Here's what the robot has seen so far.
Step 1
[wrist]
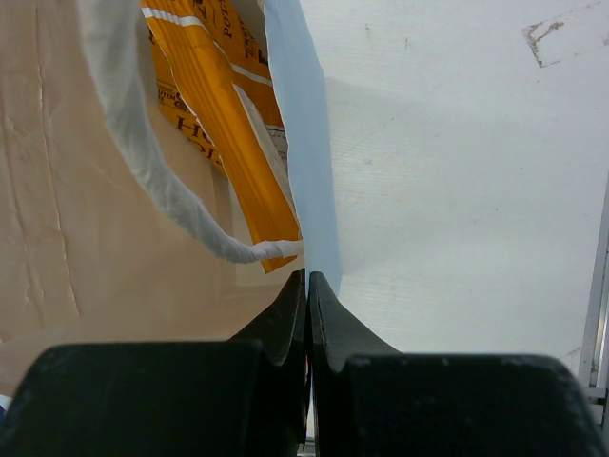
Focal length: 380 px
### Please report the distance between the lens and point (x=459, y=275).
0.388 meters.

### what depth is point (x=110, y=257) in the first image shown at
0.373 meters.

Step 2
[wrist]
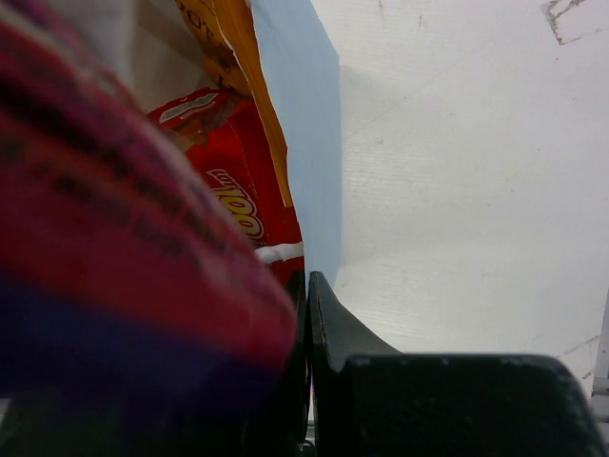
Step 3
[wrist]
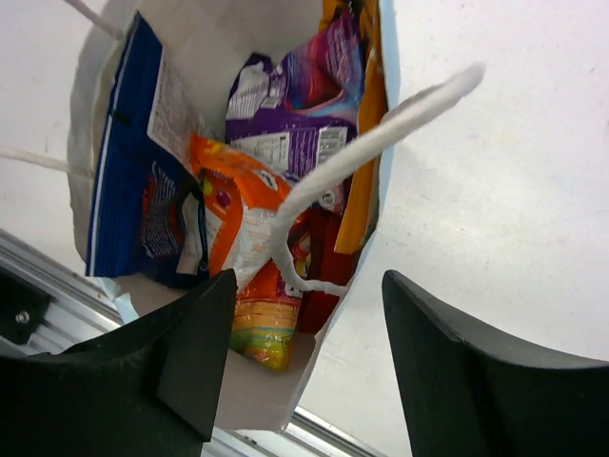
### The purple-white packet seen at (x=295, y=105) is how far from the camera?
0.254 meters.

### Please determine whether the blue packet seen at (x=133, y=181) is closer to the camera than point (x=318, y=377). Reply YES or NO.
YES.

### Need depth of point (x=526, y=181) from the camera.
0.400 meters.

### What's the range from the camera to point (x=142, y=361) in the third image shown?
0.070 meters.

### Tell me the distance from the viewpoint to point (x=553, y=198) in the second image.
0.372 meters.

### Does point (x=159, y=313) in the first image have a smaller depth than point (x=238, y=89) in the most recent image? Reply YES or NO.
NO.

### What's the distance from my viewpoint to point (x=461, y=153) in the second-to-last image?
0.374 meters.

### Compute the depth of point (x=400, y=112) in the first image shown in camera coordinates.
0.380 meters.

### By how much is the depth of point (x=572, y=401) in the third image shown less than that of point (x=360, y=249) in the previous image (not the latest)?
0.335 meters.

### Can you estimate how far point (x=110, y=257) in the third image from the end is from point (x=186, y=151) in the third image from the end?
0.130 meters.

